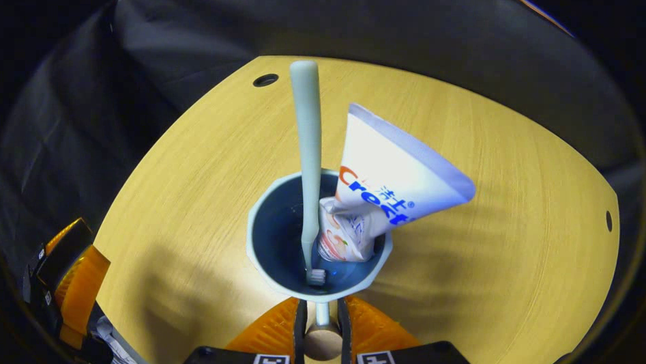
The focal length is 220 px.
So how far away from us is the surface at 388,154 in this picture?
6.3 cm
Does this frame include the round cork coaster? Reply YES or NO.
NO
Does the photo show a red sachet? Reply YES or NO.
NO
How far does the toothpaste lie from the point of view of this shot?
6.6 cm
